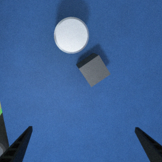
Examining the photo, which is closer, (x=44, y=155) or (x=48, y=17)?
(x=48, y=17)

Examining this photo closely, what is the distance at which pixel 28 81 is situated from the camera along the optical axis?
42.2cm

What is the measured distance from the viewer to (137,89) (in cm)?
48.5

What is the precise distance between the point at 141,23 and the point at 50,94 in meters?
0.336

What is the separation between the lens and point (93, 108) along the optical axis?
0.481m

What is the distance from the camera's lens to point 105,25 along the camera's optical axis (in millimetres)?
413

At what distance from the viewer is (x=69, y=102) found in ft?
1.515

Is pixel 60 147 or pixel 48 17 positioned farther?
pixel 60 147

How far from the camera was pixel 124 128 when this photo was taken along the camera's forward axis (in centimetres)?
52.0

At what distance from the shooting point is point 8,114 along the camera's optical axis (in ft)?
1.445

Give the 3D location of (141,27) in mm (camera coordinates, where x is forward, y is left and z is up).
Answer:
(430, -174, 153)

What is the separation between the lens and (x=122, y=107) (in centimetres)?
49.6

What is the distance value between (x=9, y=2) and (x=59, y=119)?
14.35 inches

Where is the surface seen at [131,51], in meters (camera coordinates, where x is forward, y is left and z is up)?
(0.446, -0.150, 0.087)

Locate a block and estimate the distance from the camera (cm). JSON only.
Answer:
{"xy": [93, 69], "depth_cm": 37.9}

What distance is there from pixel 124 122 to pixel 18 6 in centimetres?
47.9

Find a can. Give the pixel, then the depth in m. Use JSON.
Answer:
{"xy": [71, 35], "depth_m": 0.300}

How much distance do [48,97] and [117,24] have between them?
0.968 feet
